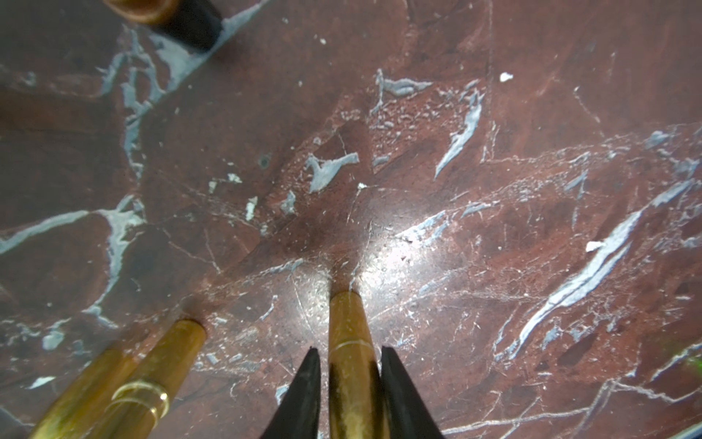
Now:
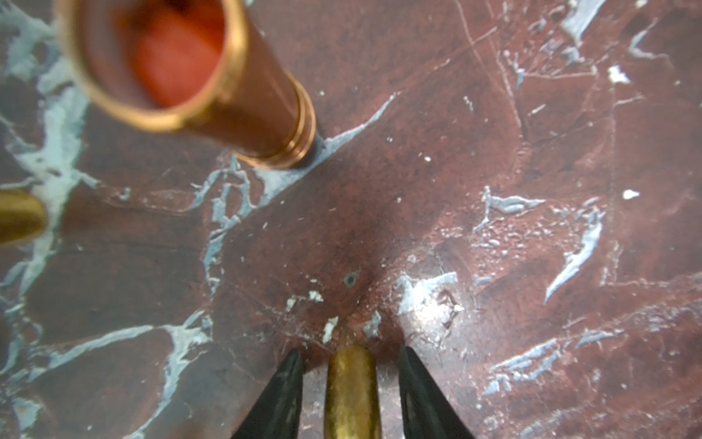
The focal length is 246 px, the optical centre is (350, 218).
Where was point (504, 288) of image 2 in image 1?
[400, 166]
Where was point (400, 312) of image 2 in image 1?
[312, 190]
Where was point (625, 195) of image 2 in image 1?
[501, 78]
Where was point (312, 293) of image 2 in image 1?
[230, 175]
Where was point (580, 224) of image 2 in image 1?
[463, 106]
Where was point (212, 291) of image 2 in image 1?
[138, 176]
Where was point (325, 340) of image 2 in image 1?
[248, 218]
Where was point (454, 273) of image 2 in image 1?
[356, 154]
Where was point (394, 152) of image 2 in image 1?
[291, 34]
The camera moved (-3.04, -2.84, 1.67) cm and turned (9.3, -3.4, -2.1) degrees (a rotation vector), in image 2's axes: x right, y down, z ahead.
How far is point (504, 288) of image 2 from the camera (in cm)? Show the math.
Same point in image 1: (400, 166)
Lens distortion: small
Without the rotation = (400, 166) rotated by (-9.3, 3.4, 2.1) degrees = (415, 208)
Parallax in x = 415 − 504 = -89 px
Pixels from centre = 415 − 350 = 65 px
Depth = (focal length × move right − pixels from centre × move ahead) ÷ parallax = (246 × (-3.04) − 65 × 1.67) ÷ (-89) = (-747.84 − 108.55) ÷ (-89) = -856.39 ÷ (-89) = 9.6 cm
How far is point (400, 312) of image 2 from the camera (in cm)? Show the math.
Same point in image 1: (312, 190)
Lens distortion: small
Without the rotation = (312, 190) rotated by (-9.3, 3.4, 2.1) degrees = (327, 229)
Parallax in y = 229 − 312 = -83 px
Pixels from centre = 229 − 218 = 11 px
Depth = (focal length × move down − pixels from centre × move ahead) ÷ parallax = (246 × (-2.84) − 11 × 1.67) ÷ (-83) = (-698.64 − 18.37) ÷ (-83) = -717.01 ÷ (-83) = 8.6 cm
